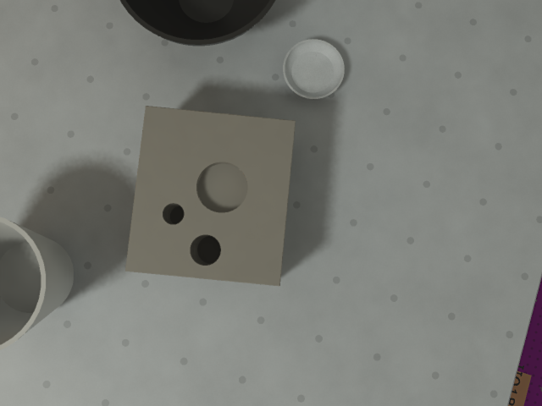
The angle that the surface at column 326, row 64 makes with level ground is 1°.
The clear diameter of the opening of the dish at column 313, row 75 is 5 centimeters.
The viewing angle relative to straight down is 5°.
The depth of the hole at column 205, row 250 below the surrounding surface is 4 centimeters.
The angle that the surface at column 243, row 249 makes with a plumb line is 90°.
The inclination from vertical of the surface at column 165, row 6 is 43°.
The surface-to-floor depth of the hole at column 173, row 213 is 3 centimeters.
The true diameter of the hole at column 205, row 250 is 2 centimeters.
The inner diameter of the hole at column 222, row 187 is 4 centimeters.
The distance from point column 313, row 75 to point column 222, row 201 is 14 centimeters.
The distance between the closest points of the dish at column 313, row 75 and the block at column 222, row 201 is 3 centimeters.
